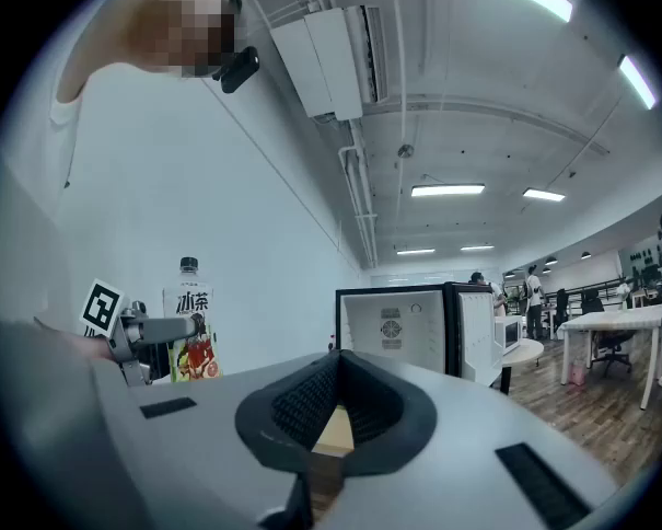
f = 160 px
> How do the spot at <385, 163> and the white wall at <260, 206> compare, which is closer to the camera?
The white wall at <260, 206>
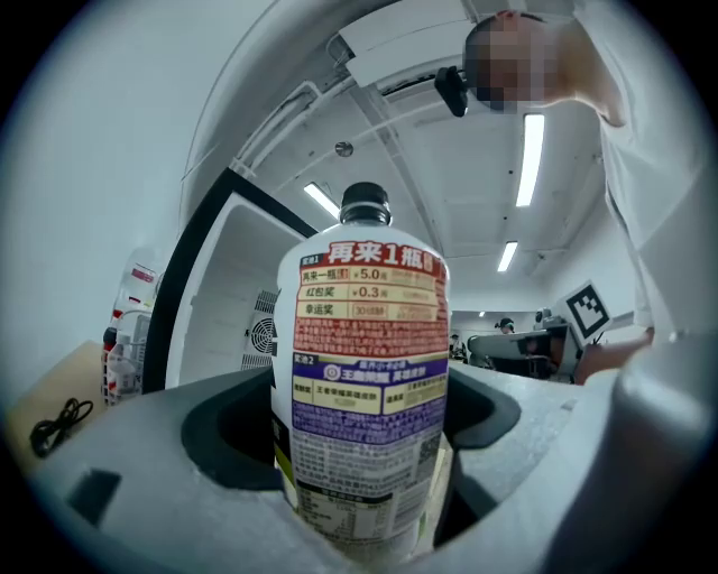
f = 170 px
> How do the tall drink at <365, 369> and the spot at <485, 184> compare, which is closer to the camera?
The tall drink at <365, 369>
